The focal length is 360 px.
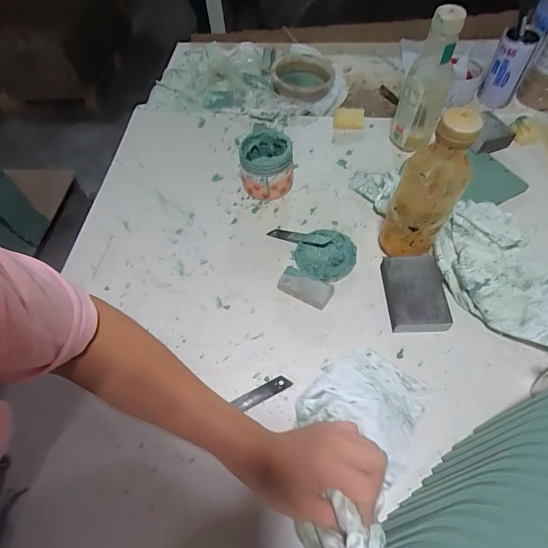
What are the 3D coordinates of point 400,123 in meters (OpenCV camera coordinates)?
(0.209, -0.249, 0.602)

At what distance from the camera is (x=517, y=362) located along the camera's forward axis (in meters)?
0.43

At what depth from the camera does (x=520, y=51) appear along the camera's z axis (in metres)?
0.64

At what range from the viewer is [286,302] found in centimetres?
49.4

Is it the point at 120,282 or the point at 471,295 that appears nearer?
the point at 471,295

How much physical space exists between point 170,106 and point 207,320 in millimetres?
500

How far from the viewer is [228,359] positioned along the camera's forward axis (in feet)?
1.50

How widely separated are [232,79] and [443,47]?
43.2cm

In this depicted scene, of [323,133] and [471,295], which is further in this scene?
[323,133]

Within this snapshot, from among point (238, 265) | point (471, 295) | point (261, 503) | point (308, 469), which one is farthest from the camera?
point (238, 265)

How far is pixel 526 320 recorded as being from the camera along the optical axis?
437mm

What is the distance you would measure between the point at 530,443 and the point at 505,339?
7.08 inches

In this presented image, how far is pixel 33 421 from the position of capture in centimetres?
41.1

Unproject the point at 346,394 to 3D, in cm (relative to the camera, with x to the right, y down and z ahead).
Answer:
(7.8, 13.1, 39.5)

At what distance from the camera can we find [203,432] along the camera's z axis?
33.9 centimetres

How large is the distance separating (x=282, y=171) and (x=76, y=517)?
1.603ft

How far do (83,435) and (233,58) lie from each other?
2.638 feet

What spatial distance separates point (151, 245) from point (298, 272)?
9.08 inches

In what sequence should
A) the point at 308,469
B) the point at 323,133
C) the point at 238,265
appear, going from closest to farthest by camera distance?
the point at 308,469
the point at 238,265
the point at 323,133

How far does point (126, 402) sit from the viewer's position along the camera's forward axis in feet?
1.16

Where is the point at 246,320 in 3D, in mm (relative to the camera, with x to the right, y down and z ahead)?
(-37, 61, 480)

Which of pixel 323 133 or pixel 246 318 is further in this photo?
pixel 323 133

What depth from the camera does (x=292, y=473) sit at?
0.30 m
